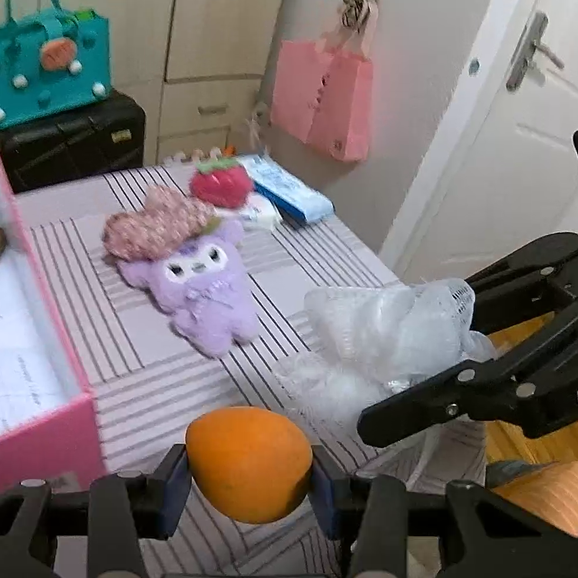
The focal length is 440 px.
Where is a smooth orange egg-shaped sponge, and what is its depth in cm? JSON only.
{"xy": [250, 458], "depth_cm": 12.9}
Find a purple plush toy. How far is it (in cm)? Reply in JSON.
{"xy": [201, 285], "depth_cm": 31.8}
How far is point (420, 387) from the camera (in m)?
0.153
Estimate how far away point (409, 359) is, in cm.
15.8
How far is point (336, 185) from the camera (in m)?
1.075
